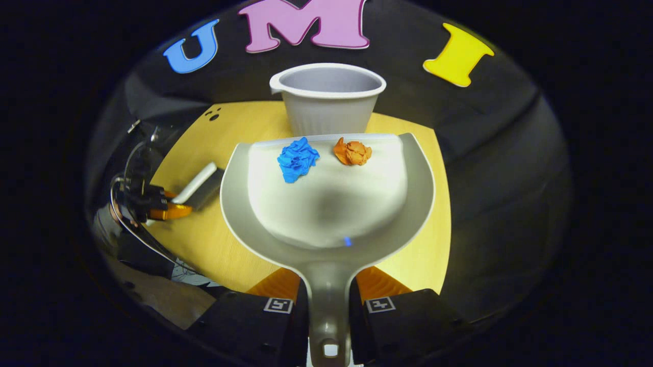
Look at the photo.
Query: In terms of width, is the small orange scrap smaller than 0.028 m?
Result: Nope.
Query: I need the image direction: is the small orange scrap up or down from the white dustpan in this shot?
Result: Up.
